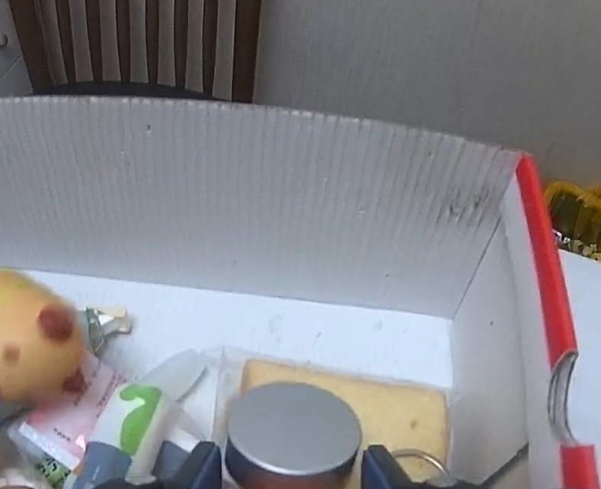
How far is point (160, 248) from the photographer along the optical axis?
0.868 feet

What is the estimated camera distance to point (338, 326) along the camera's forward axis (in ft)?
0.905

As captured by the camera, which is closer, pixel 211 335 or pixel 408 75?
pixel 211 335

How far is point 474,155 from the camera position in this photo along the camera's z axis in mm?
209

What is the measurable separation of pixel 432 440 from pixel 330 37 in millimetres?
889

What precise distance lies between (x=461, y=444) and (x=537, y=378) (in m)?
0.081

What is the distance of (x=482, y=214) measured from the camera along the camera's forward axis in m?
0.229

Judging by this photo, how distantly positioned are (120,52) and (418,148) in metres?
0.889

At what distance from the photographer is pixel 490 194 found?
22.2 cm

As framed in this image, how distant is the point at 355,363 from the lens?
0.264 m

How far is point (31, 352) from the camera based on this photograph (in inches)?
6.88

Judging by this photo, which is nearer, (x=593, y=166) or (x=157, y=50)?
(x=157, y=50)

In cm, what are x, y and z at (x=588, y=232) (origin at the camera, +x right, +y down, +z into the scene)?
(60.9, -4.1, 111.1)

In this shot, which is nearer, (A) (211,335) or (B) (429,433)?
(B) (429,433)

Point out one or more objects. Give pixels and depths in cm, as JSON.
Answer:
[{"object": "silver tin", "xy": [293, 433], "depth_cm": 14.4}, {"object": "bread", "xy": [407, 414], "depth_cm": 20.5}]

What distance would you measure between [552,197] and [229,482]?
1.113 metres

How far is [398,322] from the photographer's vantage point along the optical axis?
0.280 meters

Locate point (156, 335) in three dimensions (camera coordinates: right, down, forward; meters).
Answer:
(-0.069, 0.042, 0.266)
